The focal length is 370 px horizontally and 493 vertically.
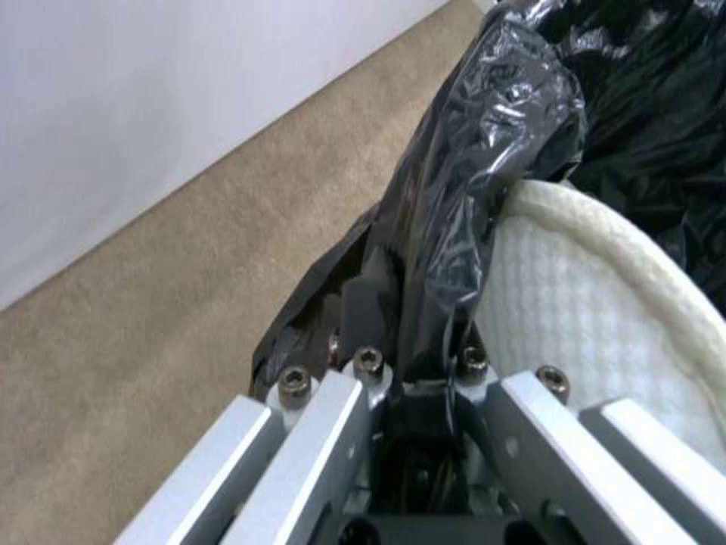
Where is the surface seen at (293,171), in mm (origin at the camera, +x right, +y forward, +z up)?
(-126, 683, 137)

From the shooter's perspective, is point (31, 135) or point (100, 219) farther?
point (100, 219)

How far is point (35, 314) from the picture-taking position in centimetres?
44.3

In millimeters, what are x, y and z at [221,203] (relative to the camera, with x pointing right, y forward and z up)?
(-228, 600, 82)

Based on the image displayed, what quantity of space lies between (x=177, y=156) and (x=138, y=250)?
0.113m

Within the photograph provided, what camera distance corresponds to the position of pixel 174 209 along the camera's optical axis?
1.853 ft

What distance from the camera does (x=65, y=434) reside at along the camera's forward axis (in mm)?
411

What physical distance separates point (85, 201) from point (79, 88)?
0.121 meters

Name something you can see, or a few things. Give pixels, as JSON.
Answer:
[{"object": "white slipper", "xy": [582, 303]}]

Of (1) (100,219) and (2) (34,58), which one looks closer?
(2) (34,58)

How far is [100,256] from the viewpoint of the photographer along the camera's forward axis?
497 millimetres

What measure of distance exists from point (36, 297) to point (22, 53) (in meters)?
0.253

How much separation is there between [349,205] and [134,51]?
0.398 metres

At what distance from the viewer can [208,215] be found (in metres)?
0.583

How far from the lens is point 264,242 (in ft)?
1.982

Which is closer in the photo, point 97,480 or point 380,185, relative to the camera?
point 97,480

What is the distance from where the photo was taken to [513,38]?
4.84 inches

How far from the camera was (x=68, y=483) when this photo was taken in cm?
39.6
